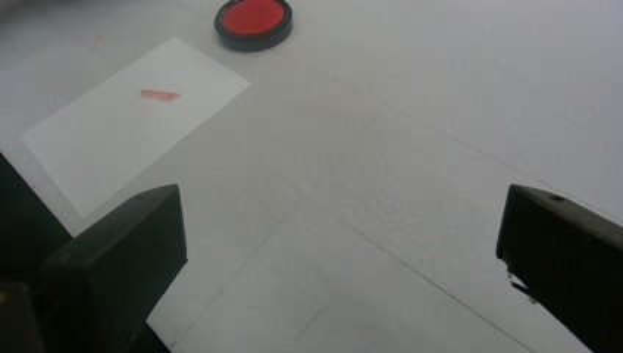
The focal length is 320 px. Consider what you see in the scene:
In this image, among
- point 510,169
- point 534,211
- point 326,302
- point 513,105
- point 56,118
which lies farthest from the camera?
point 56,118

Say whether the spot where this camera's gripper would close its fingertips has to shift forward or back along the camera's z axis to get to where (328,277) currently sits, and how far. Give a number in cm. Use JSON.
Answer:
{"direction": "forward", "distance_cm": 5.9}

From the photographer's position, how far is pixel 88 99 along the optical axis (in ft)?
0.844

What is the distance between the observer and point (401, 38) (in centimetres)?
26.8

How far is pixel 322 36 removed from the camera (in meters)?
0.277

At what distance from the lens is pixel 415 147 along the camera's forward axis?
0.210 m

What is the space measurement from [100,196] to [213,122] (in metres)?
0.089

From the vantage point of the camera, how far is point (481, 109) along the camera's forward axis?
223 mm

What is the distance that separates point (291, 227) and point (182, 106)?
0.134 meters

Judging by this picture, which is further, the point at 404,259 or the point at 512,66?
the point at 512,66

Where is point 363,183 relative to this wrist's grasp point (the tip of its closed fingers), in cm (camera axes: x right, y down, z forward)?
(2.4, -0.2, 8.7)

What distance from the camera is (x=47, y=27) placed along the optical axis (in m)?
0.313

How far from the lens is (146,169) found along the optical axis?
0.217 meters

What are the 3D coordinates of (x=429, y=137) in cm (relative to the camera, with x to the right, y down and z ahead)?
(8.0, -2.6, 21.4)

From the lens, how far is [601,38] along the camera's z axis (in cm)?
25.0

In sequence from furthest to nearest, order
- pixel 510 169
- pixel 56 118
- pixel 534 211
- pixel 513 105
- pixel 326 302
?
1. pixel 56 118
2. pixel 513 105
3. pixel 510 169
4. pixel 326 302
5. pixel 534 211

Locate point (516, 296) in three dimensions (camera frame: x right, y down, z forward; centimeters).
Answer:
(10.3, 6.1, 15.9)

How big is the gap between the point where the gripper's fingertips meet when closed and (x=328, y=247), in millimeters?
75

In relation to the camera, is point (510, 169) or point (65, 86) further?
point (65, 86)

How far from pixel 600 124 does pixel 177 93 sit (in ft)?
0.992

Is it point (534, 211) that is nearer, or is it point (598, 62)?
point (534, 211)

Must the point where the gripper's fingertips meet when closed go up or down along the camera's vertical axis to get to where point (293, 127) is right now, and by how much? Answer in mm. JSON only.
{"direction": "up", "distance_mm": 41}

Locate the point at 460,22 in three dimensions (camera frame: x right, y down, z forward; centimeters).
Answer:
(12.9, -13.2, 27.3)

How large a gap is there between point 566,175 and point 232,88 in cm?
23.4

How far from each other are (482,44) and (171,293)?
0.943 feet

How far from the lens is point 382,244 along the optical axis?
17.8 cm

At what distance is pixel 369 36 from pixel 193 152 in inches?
6.90
